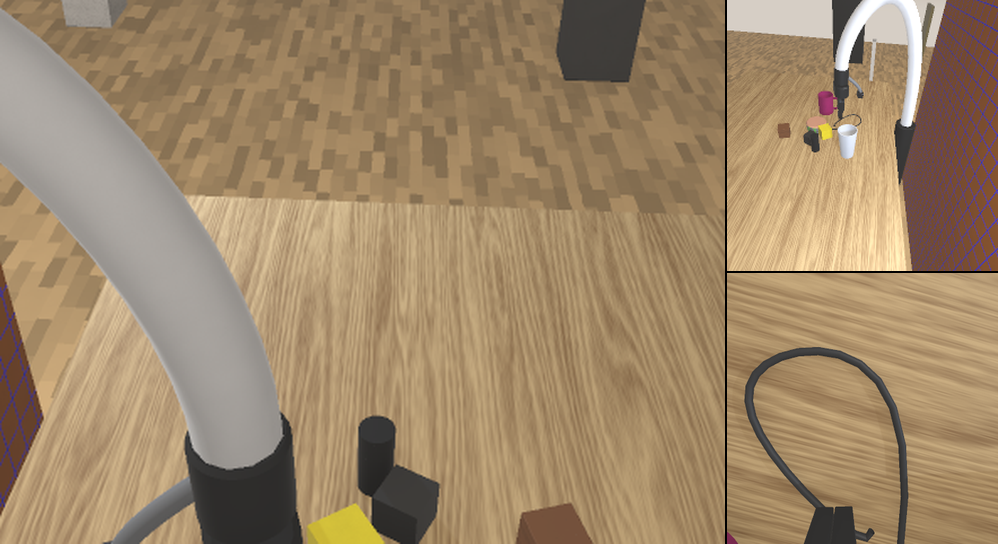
[INFO] depth at pixel (790, 389): 5 in
[INFO] pixel (977, 416) depth: 5 in
[INFO] pixel (790, 361) depth estimate: 5 in
[INFO] pixel (821, 385) z distance from camera: 5 in
[INFO] sensor-to-pixel (970, 422) distance: 5 in
